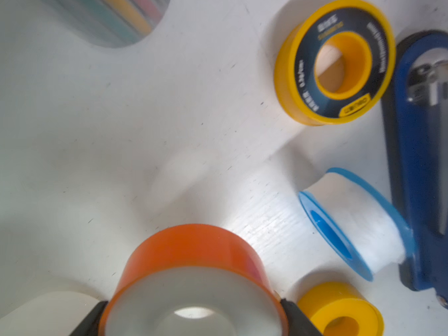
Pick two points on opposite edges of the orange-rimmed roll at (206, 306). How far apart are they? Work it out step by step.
True size ~ 6.3 cm
Opposite edges: (106, 306), (281, 306)
Apparent size = 281 - 106 = 175 px
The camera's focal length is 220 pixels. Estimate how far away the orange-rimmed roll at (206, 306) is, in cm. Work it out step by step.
Distance = focal length * true size / apparent size = 220 * 6.3 / 175 = 7.9 cm
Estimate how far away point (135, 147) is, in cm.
13.8
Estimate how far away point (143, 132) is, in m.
0.136
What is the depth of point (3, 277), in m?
0.158
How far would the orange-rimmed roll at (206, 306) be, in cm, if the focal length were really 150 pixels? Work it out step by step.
Distance = focal length * true size / apparent size = 150 * 6.3 / 175 = 5.4 cm
